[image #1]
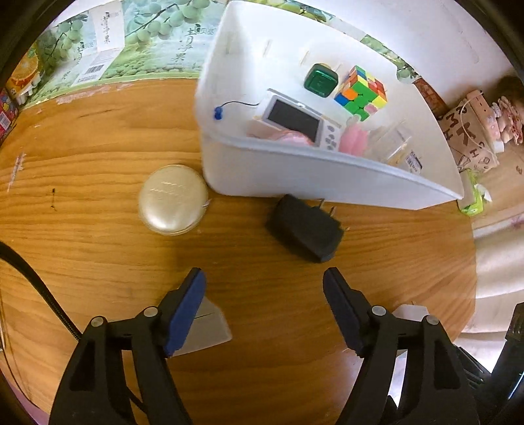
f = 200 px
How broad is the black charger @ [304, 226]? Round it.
~4 cm
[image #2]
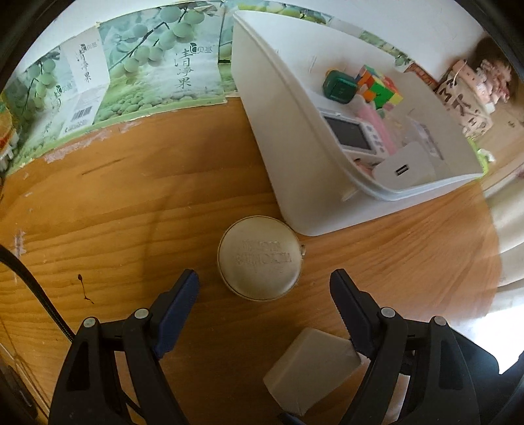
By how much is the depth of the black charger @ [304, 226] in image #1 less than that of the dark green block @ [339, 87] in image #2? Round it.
5 cm
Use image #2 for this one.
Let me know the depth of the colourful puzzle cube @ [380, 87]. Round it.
~19 cm
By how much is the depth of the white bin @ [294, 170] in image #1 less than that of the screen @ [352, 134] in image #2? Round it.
5 cm
